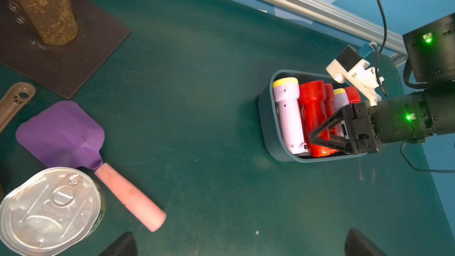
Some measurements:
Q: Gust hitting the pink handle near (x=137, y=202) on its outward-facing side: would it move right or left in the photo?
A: right
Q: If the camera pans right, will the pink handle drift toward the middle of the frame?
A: no
